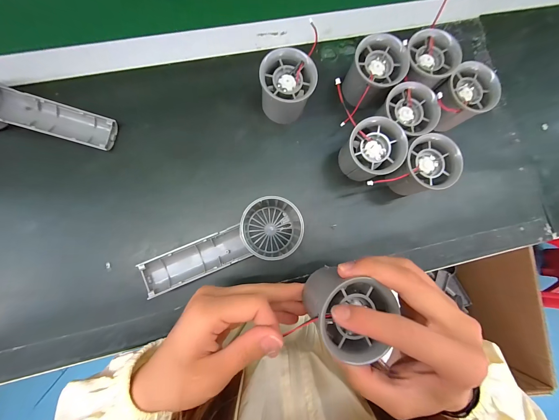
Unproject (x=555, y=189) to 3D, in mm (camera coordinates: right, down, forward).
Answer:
(347, -26, 300)

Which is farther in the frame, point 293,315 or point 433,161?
point 433,161

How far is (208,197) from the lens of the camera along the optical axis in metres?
0.269

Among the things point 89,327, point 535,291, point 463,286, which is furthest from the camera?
point 463,286

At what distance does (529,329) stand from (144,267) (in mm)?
911

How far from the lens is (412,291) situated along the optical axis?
15.1 centimetres

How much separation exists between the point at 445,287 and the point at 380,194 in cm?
69.1

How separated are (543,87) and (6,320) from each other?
68.2cm

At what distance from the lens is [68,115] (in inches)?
9.81

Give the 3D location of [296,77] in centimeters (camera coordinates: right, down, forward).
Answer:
(1.7, -13.8, 24.8)

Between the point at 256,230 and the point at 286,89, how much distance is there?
0.151 meters

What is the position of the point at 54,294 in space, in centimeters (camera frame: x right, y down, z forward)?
(-23.2, 8.7, 24.6)

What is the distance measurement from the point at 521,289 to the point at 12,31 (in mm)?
1152

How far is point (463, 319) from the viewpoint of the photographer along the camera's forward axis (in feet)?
0.482

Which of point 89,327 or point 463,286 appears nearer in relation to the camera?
point 89,327

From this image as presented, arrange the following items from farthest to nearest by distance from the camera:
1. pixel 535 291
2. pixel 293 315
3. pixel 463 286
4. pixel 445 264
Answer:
1. pixel 463 286
2. pixel 535 291
3. pixel 445 264
4. pixel 293 315

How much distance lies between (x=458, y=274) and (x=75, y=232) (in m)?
1.046

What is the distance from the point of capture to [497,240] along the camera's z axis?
0.931ft

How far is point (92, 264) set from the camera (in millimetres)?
253

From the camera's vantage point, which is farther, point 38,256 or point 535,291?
point 535,291

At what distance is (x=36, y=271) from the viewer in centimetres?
24.6

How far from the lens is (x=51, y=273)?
247mm

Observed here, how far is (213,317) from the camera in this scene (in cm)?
15.7
